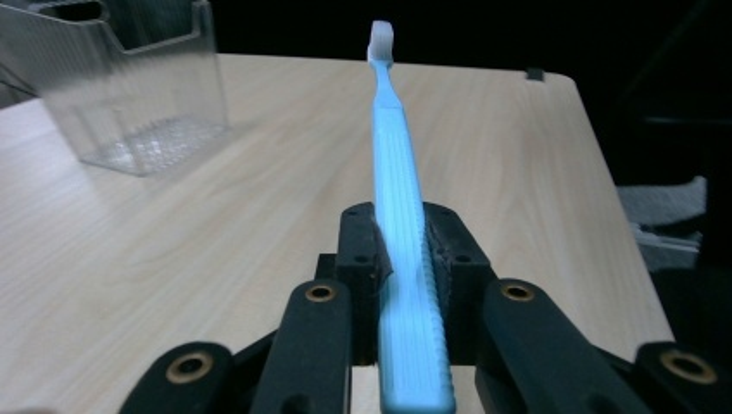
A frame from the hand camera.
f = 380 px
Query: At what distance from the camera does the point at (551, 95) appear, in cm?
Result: 40.1cm.
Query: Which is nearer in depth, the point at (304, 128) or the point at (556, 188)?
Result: The point at (556, 188).
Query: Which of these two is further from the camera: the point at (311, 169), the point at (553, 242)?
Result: The point at (311, 169).
